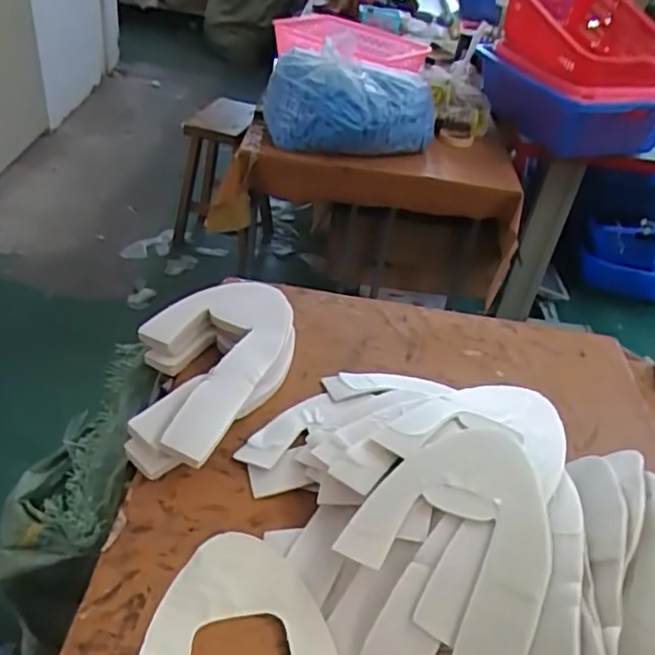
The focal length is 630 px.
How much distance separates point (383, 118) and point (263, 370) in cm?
68.6

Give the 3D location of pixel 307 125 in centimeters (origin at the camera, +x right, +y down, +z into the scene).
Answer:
(-4.4, -43.5, 135.1)

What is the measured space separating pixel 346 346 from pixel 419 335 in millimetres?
129

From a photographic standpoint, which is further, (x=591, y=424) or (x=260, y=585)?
(x=591, y=424)

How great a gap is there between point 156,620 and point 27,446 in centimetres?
109.4

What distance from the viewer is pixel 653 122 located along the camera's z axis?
1.336 m

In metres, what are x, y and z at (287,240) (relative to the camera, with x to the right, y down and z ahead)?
(-0.143, -0.317, 2.272)

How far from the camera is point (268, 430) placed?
787 millimetres

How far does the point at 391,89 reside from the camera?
126.7cm

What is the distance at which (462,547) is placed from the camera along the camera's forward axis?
23.34 inches

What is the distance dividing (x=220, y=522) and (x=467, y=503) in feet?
0.886

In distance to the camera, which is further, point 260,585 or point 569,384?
point 569,384

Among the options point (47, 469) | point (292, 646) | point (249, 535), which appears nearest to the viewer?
point (292, 646)

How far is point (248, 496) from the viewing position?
2.357 ft

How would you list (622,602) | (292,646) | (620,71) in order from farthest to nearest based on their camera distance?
(620,71)
(292,646)
(622,602)

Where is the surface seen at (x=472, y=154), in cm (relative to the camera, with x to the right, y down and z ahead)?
(33.8, -40.3, 146.0)

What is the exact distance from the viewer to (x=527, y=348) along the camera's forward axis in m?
0.991

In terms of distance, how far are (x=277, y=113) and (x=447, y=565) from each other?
1066 mm

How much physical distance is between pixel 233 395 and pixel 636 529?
0.450 metres

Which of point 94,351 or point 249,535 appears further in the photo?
point 94,351

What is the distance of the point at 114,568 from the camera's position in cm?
63.4

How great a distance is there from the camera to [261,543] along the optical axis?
0.667 meters

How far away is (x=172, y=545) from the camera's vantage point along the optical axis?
0.659m
